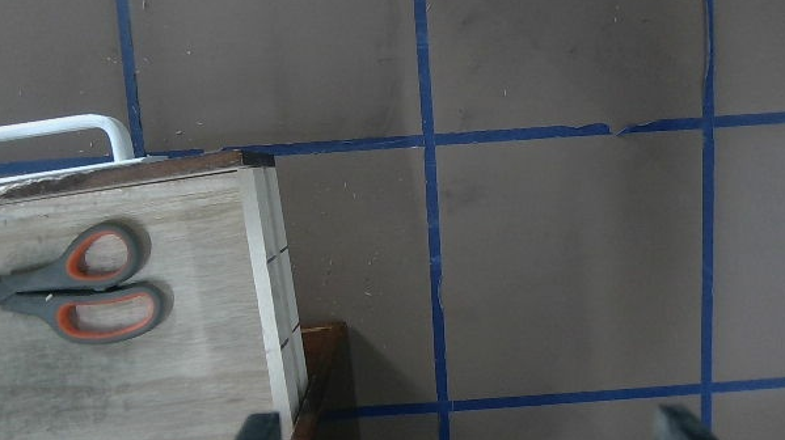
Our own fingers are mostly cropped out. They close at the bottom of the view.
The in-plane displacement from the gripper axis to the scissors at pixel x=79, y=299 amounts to 23.2cm to the left and 2.8cm down.
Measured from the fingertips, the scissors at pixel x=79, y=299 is 32.6cm away.
